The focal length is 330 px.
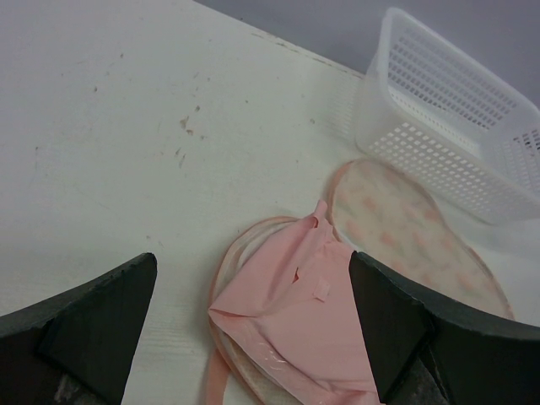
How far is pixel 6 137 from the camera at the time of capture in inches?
11.00

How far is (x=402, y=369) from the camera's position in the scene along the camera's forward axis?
95mm

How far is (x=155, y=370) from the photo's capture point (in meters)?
0.25

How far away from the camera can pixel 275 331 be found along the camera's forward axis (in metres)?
0.25

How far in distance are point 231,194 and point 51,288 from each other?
0.18m

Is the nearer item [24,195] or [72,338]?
[72,338]

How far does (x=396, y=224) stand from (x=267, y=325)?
258 mm

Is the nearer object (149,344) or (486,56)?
(149,344)

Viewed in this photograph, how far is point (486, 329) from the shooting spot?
6.7cm

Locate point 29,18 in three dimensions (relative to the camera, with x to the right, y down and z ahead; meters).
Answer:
(-0.259, -0.196, 0.343)

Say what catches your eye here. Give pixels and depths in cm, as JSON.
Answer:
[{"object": "white table", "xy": [126, 126], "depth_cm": 33.4}]

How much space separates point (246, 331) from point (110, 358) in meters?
0.15

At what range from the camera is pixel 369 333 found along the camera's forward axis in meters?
0.12

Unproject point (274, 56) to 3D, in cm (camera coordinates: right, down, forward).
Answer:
(-0.1, -22.4, 49.5)

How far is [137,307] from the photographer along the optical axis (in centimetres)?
12.6

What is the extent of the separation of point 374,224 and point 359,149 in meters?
0.12

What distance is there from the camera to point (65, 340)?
0.265 feet
